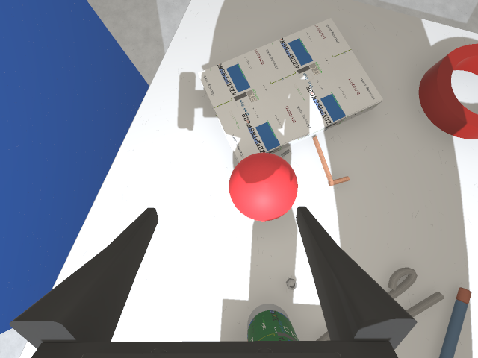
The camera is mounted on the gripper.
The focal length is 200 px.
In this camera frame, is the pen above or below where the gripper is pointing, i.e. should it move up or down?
down
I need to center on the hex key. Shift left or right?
right
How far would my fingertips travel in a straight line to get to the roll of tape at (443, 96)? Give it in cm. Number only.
27.1
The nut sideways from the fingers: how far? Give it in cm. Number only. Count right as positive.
6.7
